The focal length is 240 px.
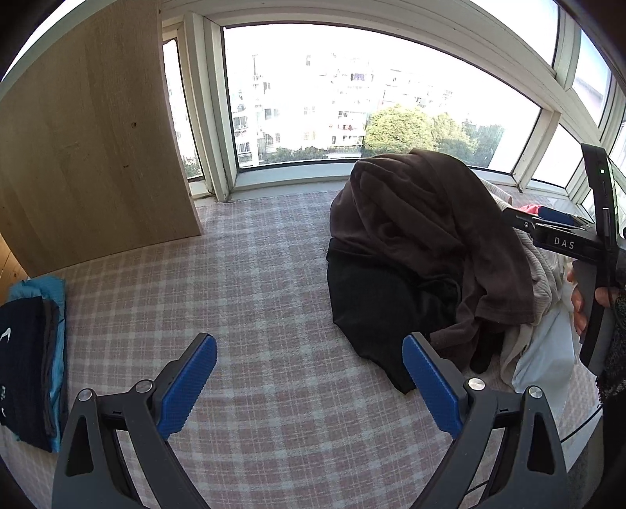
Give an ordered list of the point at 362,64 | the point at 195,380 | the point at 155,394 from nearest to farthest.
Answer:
the point at 155,394 → the point at 195,380 → the point at 362,64

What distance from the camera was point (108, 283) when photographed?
0.30m

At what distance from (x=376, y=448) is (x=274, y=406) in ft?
0.41

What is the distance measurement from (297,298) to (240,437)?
187 millimetres

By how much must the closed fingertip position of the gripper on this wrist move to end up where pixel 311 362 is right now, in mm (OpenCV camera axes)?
(3, 77, 129)

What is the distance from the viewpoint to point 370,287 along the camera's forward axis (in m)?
0.29

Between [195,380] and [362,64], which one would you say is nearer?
[195,380]

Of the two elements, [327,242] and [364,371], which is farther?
[327,242]

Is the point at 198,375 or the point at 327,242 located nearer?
the point at 198,375

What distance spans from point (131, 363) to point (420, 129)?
0.66 metres

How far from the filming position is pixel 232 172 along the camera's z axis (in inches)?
15.89

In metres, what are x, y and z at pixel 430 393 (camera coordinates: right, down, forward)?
(0.048, 0.051, 0.076)

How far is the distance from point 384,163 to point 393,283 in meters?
0.16

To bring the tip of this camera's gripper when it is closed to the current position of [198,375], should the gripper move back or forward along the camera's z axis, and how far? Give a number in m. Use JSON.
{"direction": "back", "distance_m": 0.043}

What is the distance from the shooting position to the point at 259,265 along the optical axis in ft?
1.09

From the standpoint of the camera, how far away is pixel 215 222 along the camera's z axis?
379 mm

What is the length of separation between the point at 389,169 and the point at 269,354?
0.28 m

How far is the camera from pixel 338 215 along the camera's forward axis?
0.36 meters

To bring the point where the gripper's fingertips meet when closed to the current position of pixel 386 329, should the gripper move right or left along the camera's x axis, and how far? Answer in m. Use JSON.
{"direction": "right", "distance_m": 0.090}

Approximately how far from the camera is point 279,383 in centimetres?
24.3

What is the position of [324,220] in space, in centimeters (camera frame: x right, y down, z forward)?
(2.5, -7.2, 38.8)

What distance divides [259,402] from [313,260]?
0.20 metres

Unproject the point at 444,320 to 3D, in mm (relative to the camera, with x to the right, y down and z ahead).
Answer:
(161, 66, 248)

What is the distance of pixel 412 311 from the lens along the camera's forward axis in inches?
10.21

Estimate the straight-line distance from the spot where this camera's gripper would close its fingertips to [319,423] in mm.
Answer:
162

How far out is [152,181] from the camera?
27.2 centimetres

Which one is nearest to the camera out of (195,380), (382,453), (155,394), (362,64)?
(155,394)
